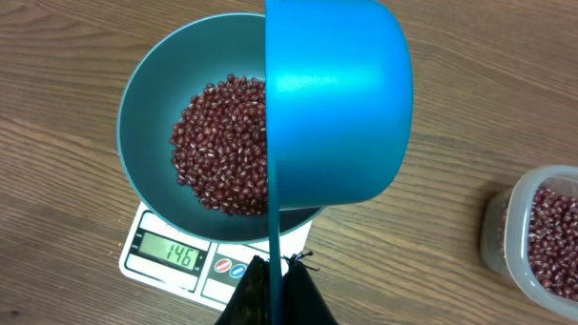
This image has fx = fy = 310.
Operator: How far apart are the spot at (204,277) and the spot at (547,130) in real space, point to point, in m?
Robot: 0.387
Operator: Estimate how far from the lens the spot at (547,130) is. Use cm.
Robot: 33.7
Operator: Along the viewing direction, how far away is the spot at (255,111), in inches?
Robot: 10.3
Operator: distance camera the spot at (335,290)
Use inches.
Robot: 11.5
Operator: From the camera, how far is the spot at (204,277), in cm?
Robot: 27.3
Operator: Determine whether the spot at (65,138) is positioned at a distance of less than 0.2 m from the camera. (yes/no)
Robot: no
